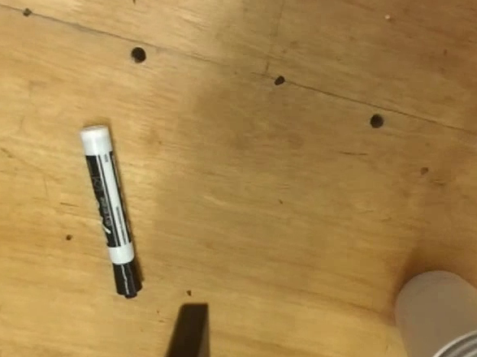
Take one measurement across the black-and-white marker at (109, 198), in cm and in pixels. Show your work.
True span: about 12.1 cm
Endpoints: (93, 125), (131, 297)
Span in pixels = sqrt((131 - 93)^2 + (297 - 125)^2) = 176 px
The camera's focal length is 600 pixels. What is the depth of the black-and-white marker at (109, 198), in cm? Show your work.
Depth = focal length * true span / span in pixels = 600 * 12.1 / 176 = 41.2 cm
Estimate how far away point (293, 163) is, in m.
0.40
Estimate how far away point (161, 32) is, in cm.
36.8
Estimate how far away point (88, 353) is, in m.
0.45
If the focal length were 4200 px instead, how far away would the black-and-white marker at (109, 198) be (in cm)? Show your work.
Depth = focal length * true span / span in pixels = 4200 * 12.1 / 176 = 288.8 cm
